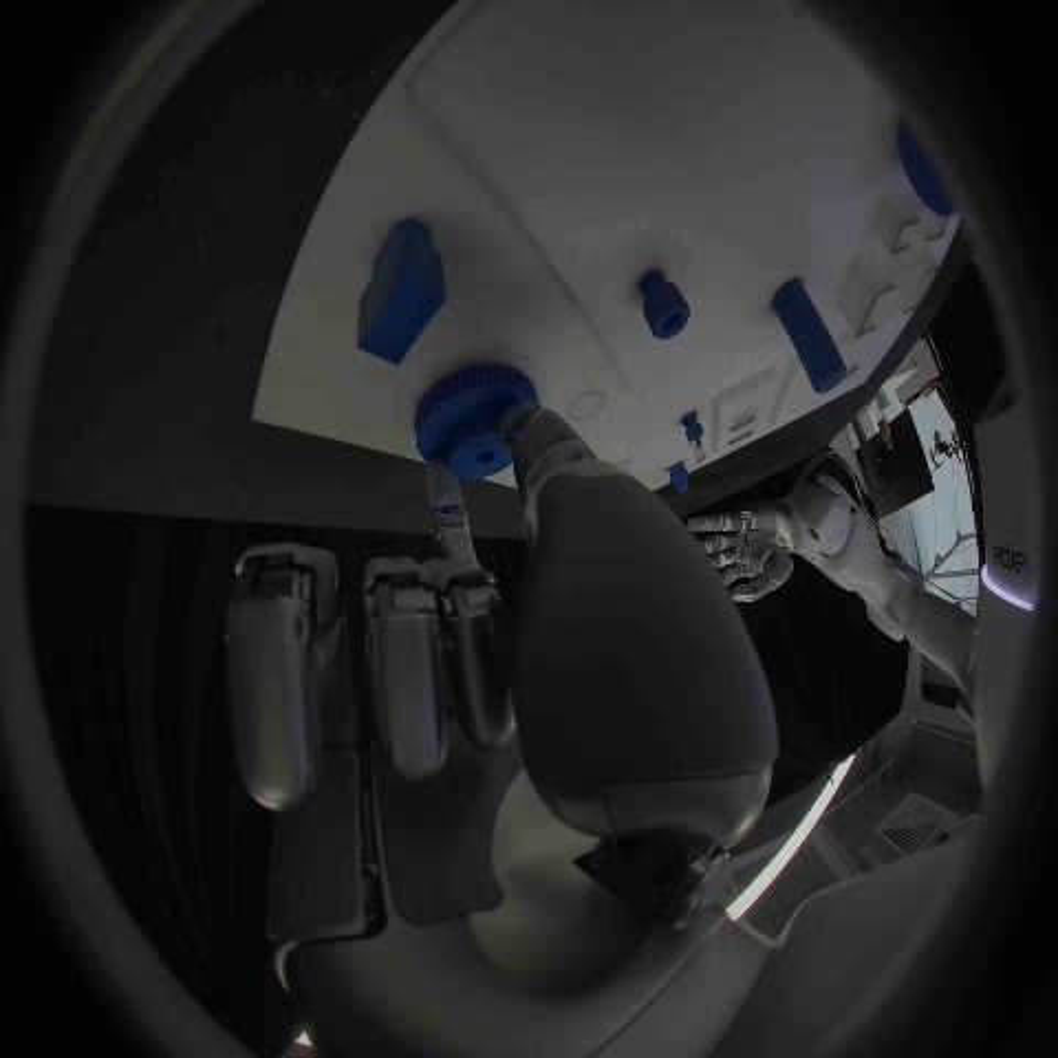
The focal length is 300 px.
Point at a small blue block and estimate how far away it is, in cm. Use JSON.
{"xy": [406, 292], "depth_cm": 5.4}
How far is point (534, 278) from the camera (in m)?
0.086
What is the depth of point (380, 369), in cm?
10.2
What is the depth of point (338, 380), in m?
0.099
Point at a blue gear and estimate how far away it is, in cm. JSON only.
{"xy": [457, 419], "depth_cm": 13.4}
